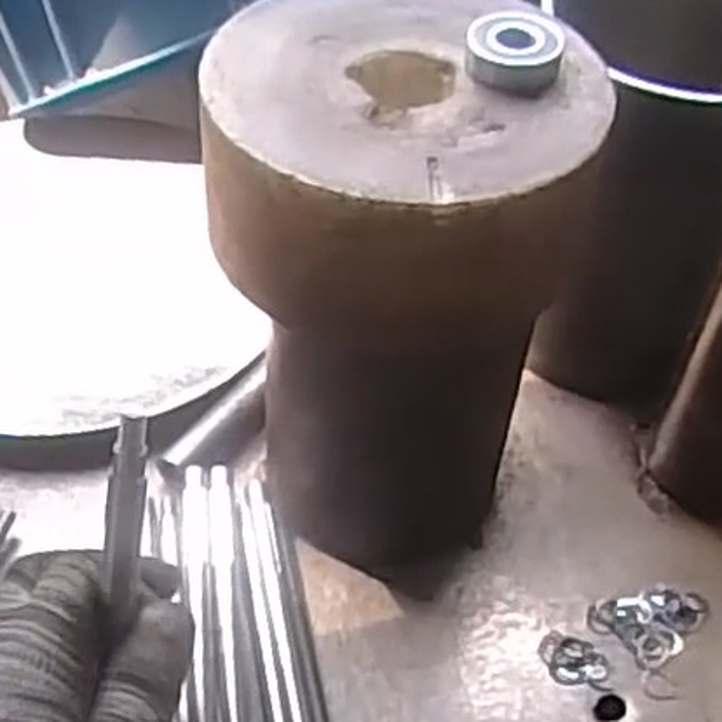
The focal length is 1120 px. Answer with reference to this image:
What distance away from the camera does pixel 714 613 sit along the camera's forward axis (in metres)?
0.507

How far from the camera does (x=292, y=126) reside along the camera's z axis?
379 millimetres

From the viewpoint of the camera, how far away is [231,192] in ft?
1.282

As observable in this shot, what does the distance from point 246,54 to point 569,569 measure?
274 millimetres

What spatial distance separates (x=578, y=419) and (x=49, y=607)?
1.055ft

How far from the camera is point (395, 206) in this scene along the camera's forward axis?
356mm

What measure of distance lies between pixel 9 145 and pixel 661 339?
1.340 ft

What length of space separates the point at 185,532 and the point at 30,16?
1.103 ft

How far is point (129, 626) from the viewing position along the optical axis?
0.358 meters

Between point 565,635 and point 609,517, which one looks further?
point 609,517

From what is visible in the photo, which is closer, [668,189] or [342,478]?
[342,478]

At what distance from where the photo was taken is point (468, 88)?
1.330ft

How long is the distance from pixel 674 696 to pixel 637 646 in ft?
0.088

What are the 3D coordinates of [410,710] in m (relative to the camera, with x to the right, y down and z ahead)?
(0.021, 0.148, 0.467)

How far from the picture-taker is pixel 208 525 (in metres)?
0.503

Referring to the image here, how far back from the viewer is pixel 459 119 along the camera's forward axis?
0.389 meters

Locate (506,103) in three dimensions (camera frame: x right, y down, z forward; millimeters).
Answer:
(51, -90, 398)

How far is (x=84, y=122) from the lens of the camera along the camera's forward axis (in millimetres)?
690

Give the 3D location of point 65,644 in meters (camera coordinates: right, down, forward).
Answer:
(-0.093, 0.089, 0.344)

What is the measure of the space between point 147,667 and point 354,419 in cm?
14.2
